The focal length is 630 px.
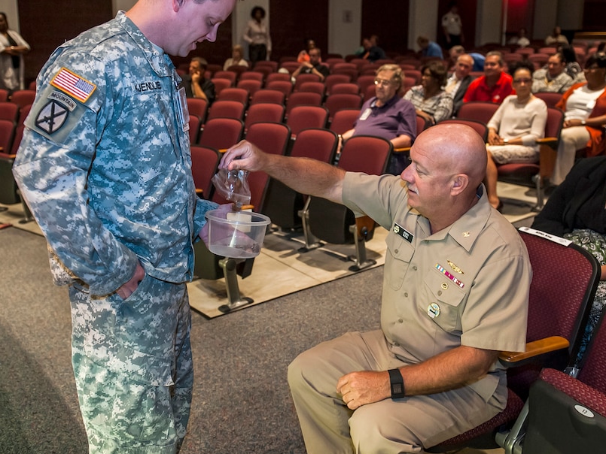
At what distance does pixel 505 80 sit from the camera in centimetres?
578

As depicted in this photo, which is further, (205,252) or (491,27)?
(491,27)

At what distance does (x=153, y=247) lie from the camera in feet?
4.68

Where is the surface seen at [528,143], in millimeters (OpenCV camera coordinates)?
(1696, -630, 4712)

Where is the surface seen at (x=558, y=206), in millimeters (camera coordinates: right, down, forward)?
(1027, -84, 2530)

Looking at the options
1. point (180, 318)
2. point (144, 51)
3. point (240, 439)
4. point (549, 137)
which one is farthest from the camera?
point (549, 137)

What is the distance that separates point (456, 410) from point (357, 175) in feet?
2.49

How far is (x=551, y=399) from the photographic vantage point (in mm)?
1434

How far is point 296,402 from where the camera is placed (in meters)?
1.86

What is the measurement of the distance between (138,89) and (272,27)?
13.8m

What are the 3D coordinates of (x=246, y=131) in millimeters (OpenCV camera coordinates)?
(-424, -723, 4757)

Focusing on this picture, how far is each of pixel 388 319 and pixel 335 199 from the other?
16.5 inches

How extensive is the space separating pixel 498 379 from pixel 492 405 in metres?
0.07

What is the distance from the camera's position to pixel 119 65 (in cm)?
132

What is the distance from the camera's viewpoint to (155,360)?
1505 millimetres

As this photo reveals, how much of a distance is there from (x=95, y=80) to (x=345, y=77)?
7174 mm

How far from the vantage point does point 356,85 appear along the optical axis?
720cm

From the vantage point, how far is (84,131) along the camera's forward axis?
1267mm

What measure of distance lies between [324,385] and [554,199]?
1341 mm

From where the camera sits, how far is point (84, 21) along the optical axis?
40.6ft

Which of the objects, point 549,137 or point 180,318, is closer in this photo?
point 180,318

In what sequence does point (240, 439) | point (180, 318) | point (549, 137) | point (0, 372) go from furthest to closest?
point (549, 137)
point (0, 372)
point (240, 439)
point (180, 318)

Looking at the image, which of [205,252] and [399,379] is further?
[205,252]
